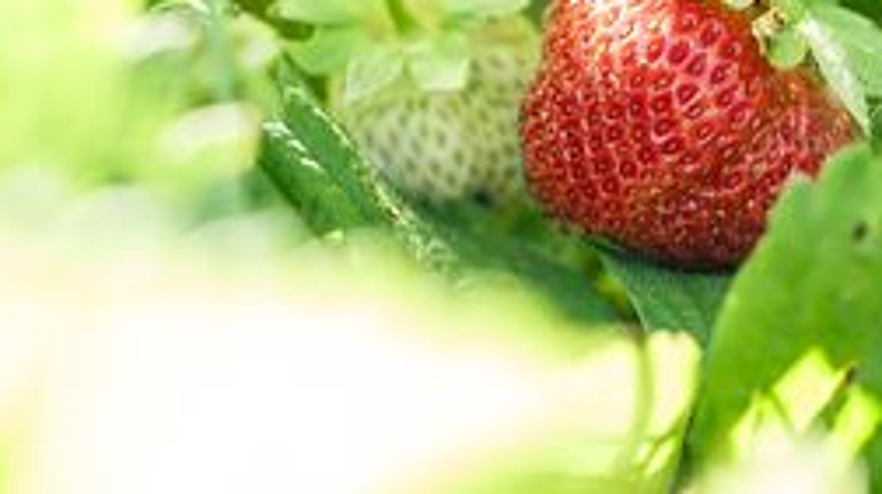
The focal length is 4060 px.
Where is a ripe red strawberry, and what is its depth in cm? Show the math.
Location: (666, 113)
Opposite edges: (554, 1), (768, 211)
Apparent size = √((768 − 554)² + (211 − 1)²) = 300 px
Actual size ≈ 2.9 cm
Depth = focal length × actual size / apparent size = 4060 × 2.9 / 300 = 39.2 cm
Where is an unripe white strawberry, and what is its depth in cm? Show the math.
Location: (453, 124)
Opposite edges: (383, 173), (537, 54)
Apparent size = √((537 − 383)² + (173 − 54)²) = 195 px
Actual size ≈ 2.0 cm
Depth = focal length × actual size / apparent size = 4060 × 2.0 / 195 = 41.6 cm
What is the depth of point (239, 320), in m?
0.256
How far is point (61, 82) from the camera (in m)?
0.278
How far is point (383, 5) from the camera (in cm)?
41.6
